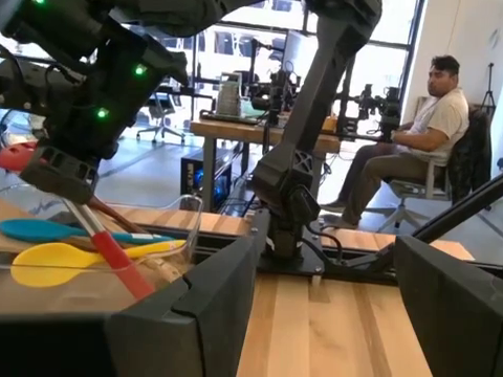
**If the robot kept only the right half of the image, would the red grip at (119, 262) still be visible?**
No.

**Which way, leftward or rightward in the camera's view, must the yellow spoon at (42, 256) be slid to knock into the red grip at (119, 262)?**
Rightward.

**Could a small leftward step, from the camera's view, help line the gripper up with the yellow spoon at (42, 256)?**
Yes.

